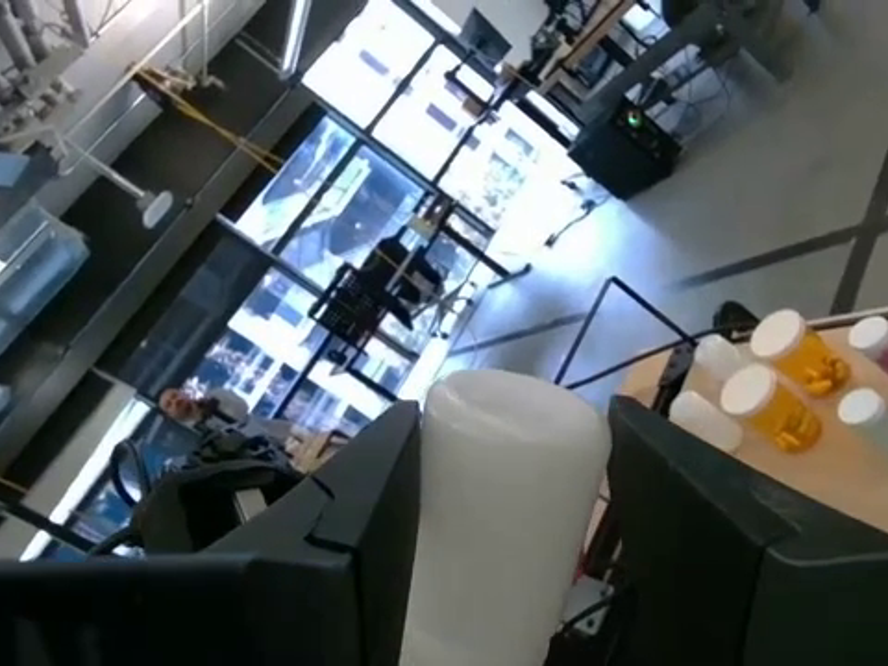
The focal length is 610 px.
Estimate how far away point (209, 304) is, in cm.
437.0
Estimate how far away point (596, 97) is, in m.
3.698
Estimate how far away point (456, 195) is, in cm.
472.1
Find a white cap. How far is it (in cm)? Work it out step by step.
Pixel: (779, 332)
Opposite edges: (756, 356), (798, 314)
Apparent size = sqrt((798 - 756)^2 + (356 - 314)^2) = 59 px
True size ≈ 4.4 cm
Distance from the camera = focal length * true size / apparent size = 610 * 4.4 / 59 = 45.5 cm
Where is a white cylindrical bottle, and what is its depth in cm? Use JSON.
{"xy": [517, 437], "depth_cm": 9.3}
